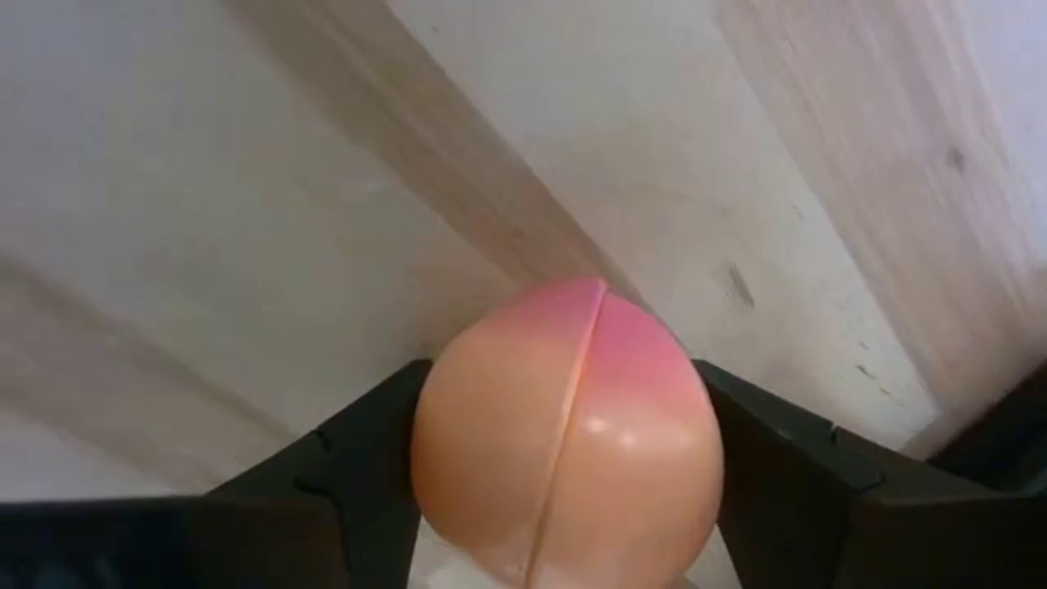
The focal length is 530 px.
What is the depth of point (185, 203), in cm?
9.3
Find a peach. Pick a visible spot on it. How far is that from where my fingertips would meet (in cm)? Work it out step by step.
Where the fingertips would meet: at (561, 385), depth ~ 10.9 cm
Peach: at (570, 434), depth ~ 8.0 cm
Ahead = object depth - fingertip depth = 8.0 - 10.9 = -2.9 cm
Right of the fingertips ~ -0.2 cm
Down from the fingertips ~ 0.2 cm
Straight-line distance = sqrt(ahead**2 + right**2 + down**2) = sqrt((-2.9)**2 + (-0.2)**2 + 0.2**2) = 2.9 cm
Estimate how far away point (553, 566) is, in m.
0.080
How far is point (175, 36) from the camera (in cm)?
8.0
